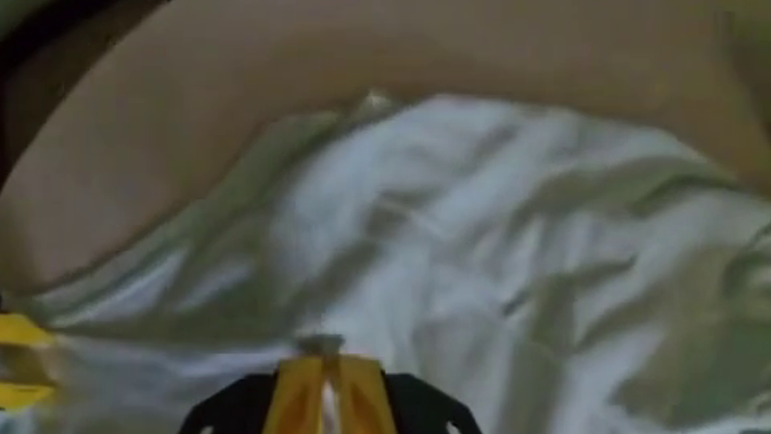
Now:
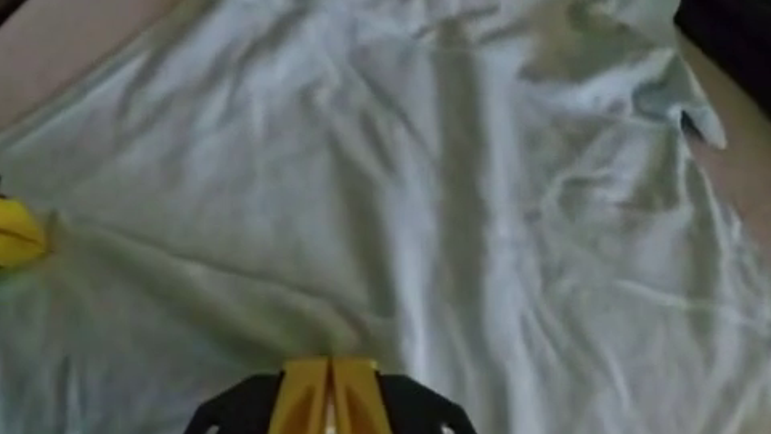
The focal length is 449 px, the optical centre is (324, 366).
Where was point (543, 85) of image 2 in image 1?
[638, 421]
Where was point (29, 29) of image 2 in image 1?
[84, 128]
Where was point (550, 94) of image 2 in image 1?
[640, 433]
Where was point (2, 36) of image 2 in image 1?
[59, 123]
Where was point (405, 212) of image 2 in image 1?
out of view
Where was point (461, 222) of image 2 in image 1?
out of view
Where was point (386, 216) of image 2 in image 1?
out of view
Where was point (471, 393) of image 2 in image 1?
out of view
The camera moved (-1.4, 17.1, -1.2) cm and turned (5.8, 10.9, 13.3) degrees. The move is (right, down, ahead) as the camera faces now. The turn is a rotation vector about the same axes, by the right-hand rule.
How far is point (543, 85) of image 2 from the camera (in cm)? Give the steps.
Match in image 1: (638, 421)
Lens distortion: too large to triangulate
Estimated depth ≈ 20.9 cm
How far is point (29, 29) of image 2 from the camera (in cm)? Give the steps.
Match in image 1: (84, 128)
Lens distortion: too large to triangulate
Estimated depth ≈ 24.9 cm
